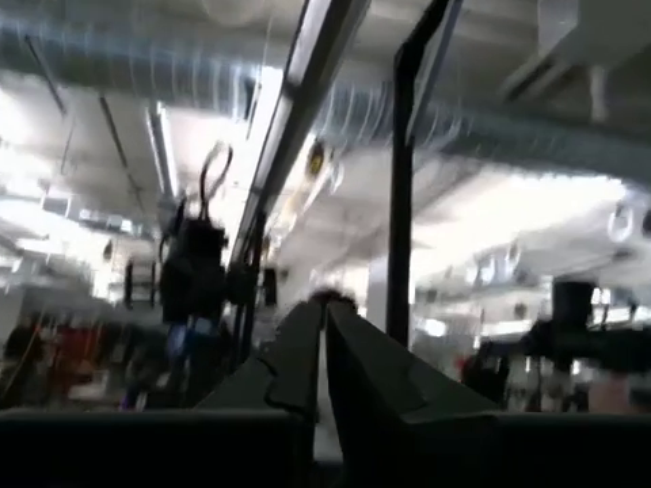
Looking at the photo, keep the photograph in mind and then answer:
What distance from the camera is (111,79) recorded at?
2.33m

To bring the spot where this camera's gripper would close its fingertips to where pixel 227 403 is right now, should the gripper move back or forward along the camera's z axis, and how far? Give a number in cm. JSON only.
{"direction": "back", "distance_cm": 5.2}

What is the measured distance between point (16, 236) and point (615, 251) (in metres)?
6.60

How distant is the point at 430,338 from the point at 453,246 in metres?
1.14

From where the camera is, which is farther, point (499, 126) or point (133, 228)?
point (133, 228)

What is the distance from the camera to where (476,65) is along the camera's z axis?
259.5 cm

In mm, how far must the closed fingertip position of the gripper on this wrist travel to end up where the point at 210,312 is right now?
435

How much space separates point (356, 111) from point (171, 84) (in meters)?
1.06

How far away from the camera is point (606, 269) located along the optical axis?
16.757 ft

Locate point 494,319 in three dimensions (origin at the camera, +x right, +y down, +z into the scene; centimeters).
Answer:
(198.8, 89.4, 538.3)

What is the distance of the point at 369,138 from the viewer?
109.22 inches

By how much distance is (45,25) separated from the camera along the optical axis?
2101mm

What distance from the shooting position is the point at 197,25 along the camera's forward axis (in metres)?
2.25

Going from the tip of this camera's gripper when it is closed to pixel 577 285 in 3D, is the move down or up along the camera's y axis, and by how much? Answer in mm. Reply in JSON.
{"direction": "down", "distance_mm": 47}

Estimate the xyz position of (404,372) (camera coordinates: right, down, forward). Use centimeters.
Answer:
(1.2, 2.0, 7.1)

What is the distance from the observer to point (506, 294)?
5.47 m

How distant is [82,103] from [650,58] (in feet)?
11.77

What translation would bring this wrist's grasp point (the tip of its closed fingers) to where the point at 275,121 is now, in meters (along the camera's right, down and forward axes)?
(-0.252, -0.632, 2.069)

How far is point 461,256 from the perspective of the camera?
5.40m

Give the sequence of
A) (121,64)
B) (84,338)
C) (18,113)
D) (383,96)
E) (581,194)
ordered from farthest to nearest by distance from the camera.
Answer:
(84,338) > (581,194) > (18,113) > (383,96) > (121,64)

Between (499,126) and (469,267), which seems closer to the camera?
(499,126)

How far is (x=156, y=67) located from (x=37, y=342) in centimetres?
362.8

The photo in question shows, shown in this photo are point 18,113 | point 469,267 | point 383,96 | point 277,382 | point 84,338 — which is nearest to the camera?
point 277,382

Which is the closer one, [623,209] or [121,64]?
[121,64]

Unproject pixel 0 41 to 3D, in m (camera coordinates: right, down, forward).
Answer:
(-1.688, -1.056, 2.127)

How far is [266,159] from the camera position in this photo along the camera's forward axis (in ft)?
8.12

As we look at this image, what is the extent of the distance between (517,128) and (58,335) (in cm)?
471.2
